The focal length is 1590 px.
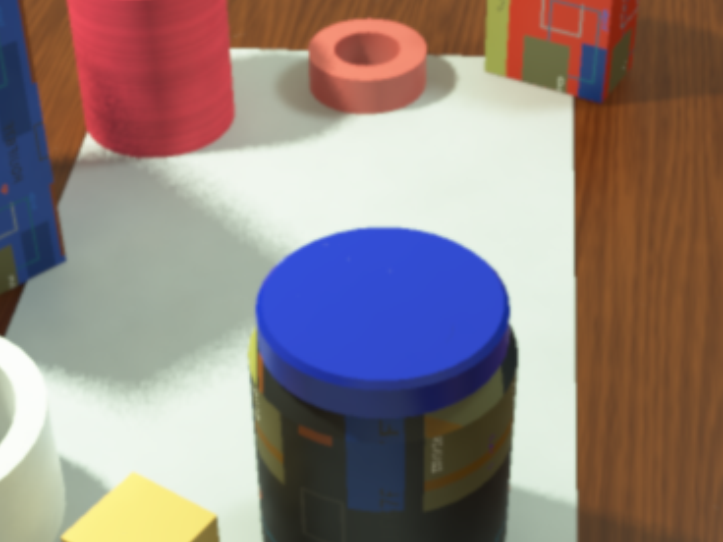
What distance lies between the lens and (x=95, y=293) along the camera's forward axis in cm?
65.2

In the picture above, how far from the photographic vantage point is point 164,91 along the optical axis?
707 millimetres

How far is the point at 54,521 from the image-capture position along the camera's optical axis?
1.781 ft

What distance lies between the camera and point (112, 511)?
19.99 inches

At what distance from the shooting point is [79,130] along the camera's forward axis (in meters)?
0.75

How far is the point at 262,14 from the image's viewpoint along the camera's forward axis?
834 millimetres

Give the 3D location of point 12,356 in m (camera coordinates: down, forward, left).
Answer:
(0.030, 0.549, 0.122)

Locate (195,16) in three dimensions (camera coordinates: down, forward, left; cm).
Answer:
(-11.1, 69.4, 7.2)

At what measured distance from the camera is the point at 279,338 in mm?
464

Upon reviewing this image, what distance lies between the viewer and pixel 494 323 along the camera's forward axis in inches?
18.44

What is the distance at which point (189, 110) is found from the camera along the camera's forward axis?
71.9cm
